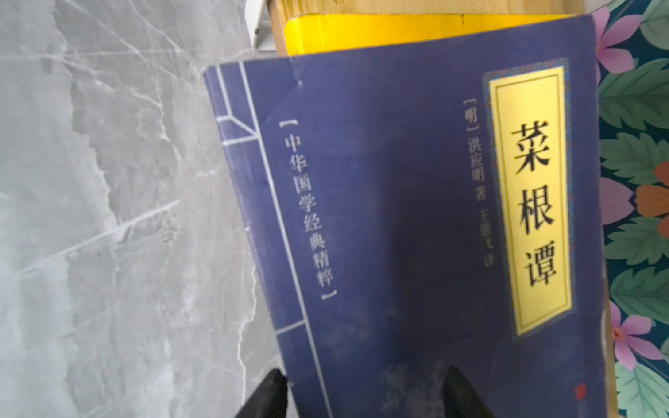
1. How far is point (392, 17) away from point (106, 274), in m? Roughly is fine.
Approx. 0.14 meters
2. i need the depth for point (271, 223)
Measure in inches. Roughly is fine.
Approx. 3 inches
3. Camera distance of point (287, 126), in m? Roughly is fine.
Approx. 0.08 meters
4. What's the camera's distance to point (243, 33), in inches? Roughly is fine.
Approx. 5 inches
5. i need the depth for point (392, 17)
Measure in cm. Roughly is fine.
Approx. 11 centimeters
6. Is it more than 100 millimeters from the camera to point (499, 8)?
Yep
